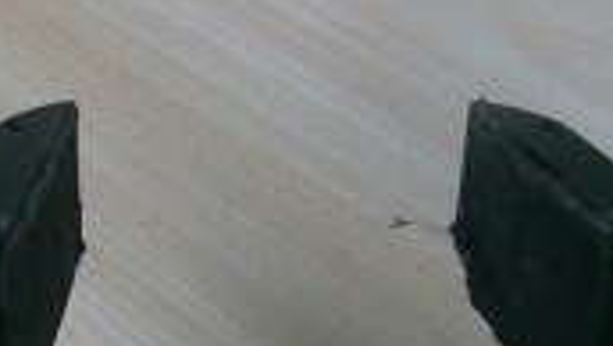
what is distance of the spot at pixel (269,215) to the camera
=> About 16.7cm.
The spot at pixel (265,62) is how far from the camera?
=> It's roughly 18.0cm from the lens.
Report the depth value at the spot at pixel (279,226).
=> Close to 16.6cm.
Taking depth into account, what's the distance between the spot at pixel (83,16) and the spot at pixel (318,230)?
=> The distance is about 8.2cm.
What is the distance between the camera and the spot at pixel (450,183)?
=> It's 16.6cm away.
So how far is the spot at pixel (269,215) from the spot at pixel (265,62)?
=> About 3.7cm.
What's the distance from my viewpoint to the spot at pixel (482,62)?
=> Looks like 17.4cm.
